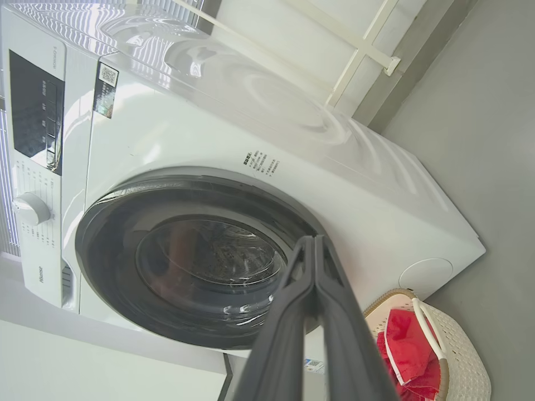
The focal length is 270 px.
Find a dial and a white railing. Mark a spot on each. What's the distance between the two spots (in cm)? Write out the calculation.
Dial: pixel (31, 209), depth ≈ 43.4 cm
White railing: pixel (361, 55), depth ≈ 112.7 cm
Difference in the image plane ≈ 96.9 cm
Depth difference = 112.7 − 43.4 = 69.3 cm
Total distance = √(difference in the image plane² + depth difference²) = √(96.9² + 69.3²) = 119.1 cm
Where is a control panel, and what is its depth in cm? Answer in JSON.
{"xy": [34, 111], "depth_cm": 35.5}
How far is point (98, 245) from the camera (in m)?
0.44
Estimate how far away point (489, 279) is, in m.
0.52
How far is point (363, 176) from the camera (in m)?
0.47
